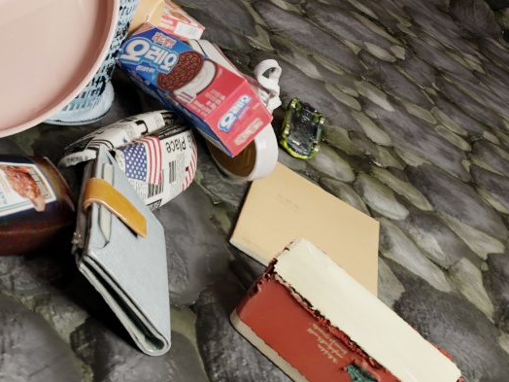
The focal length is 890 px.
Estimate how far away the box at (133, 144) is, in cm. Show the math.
Edge pixels: (82, 136), (188, 187)
Actual size ≈ 10.3 cm
Size in pixels = √((188 - 82)² + (187 - 136)²) = 118 px
Distance from the camera = focal length × actual size / size in pixels = 890 × 10.3 / 118 = 77.7 cm
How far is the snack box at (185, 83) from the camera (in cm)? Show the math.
Edge pixels: (129, 34), (257, 135)
Actual size ≈ 16.1 cm
Size in pixels = √((257 - 129)² + (135 - 34)²) = 163 px
Distance from the camera = focal length × actual size / size in pixels = 890 × 16.1 / 163 = 87.9 cm
